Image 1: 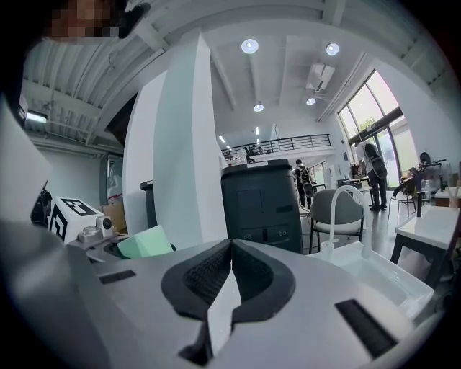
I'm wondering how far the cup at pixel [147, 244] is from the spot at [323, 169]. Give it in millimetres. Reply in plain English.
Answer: 7365 mm or so.
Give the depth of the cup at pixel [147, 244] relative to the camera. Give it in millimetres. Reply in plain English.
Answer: The depth is 89 mm.
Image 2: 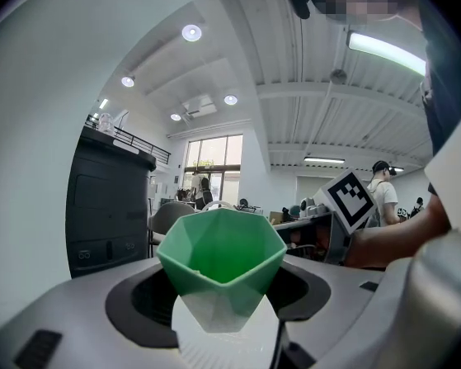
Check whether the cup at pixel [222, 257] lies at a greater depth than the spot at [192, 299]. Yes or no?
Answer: yes
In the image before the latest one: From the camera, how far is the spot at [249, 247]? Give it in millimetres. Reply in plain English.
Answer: It's about 86 mm away.
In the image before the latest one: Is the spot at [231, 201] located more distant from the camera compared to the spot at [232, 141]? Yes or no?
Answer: no
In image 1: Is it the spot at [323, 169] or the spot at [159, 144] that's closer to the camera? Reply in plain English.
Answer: The closer one is the spot at [159, 144].
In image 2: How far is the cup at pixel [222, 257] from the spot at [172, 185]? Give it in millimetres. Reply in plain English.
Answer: I'd say 6591 mm.
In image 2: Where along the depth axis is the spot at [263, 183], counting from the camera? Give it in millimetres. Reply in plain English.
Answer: Looks like 4820 mm.
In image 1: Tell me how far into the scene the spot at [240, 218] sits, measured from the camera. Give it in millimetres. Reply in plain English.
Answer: I'd estimate 688 mm.
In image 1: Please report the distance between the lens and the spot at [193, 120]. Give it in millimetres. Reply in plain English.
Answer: Its depth is about 352 mm.
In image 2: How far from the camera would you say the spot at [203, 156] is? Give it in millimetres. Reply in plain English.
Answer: Estimated at 5978 mm.
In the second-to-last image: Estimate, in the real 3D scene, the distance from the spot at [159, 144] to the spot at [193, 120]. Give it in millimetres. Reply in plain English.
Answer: I get 170 mm.
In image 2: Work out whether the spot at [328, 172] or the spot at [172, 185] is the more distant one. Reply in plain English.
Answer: the spot at [172, 185]
